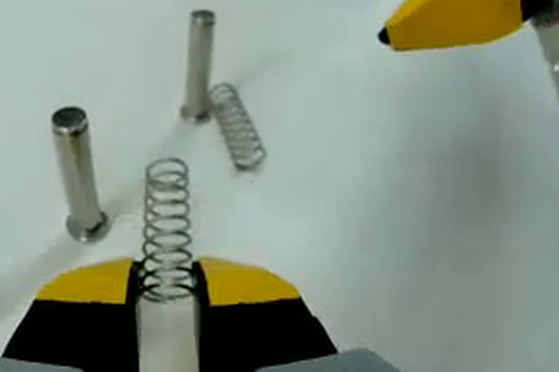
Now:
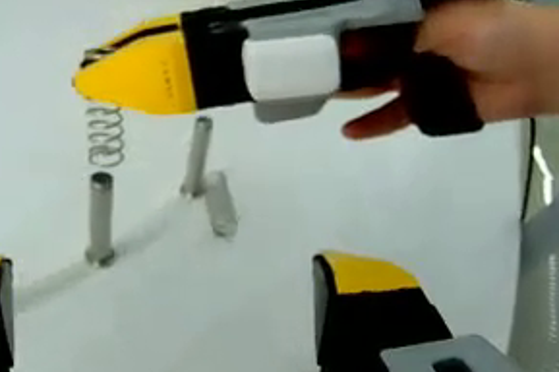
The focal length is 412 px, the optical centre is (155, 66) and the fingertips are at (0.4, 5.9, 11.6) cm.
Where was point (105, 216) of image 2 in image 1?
[84, 169]
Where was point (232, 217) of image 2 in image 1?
[255, 143]
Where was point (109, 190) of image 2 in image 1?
[83, 133]
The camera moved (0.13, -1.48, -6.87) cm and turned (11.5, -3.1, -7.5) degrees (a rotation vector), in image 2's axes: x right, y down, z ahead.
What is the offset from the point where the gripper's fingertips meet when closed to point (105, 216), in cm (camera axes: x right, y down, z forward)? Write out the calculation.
Match in image 1: (84, 169)
Lens distortion: too large to triangulate
Depth ~ 19.4 cm
Right of the camera ~ -2.5 cm
Down from the camera ~ 7.4 cm
From the fingertips = (right, down, depth) - fingertips = (-2.5, 7.4, 19.4) - (0.4, 5.9, 11.6) = (-2.9, 1.5, 7.8) cm
Between the fingers? no
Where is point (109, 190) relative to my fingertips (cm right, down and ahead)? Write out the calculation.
Match in image 1: (83, 133)
Lens distortion: too large to triangulate
Depth ~ 19.0 cm
Right of the camera ~ -2.2 cm
Down from the camera ~ 5.9 cm
From the fingertips = (right, down, depth) - fingertips = (-2.2, 5.9, 19.0) - (0.4, 5.9, 11.6) = (-2.6, 0.0, 7.4) cm
Between the fingers? no
